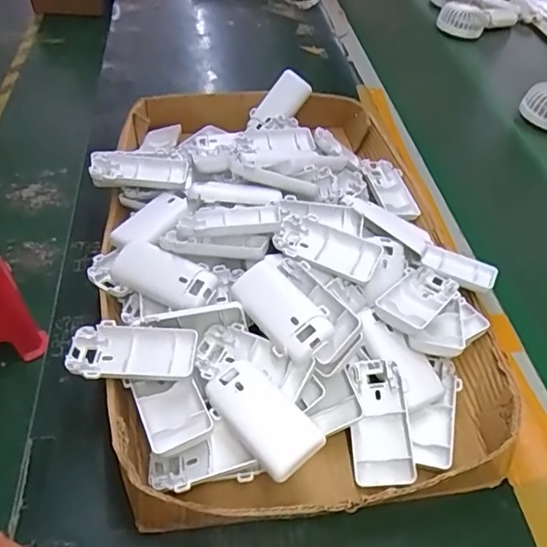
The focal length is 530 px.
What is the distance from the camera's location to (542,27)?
3.582ft

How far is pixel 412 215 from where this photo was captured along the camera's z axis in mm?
597

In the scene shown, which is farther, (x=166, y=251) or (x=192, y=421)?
(x=166, y=251)

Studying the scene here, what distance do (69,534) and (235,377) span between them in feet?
0.51

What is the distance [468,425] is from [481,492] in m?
0.06

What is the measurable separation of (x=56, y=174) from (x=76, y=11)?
0.99 metres

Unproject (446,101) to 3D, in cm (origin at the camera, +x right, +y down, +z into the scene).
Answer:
(39.7, -39.5, 120.8)

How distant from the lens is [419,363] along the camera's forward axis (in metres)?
0.44

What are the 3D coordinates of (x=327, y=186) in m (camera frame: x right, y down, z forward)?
(0.056, -0.091, 0.549)

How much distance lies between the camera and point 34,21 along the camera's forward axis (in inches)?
81.08

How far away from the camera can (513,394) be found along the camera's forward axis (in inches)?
16.32

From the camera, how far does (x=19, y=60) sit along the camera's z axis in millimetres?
2028

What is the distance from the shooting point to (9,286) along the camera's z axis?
44.89 inches

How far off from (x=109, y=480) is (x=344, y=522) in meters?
0.17

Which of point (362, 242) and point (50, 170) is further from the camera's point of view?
point (50, 170)

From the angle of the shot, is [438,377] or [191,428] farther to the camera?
[438,377]

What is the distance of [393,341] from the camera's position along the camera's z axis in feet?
1.46

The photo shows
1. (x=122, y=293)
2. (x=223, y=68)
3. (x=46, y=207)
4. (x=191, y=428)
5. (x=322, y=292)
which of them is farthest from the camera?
(x=46, y=207)

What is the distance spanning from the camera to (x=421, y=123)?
4.095 feet

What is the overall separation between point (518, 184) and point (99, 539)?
31.56 inches

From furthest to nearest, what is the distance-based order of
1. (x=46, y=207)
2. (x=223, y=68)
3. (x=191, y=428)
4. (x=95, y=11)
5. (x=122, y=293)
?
(x=95, y=11) → (x=46, y=207) → (x=223, y=68) → (x=122, y=293) → (x=191, y=428)

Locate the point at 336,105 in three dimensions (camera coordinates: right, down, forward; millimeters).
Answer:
(85, -225, 708)

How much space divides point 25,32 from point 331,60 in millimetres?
1697
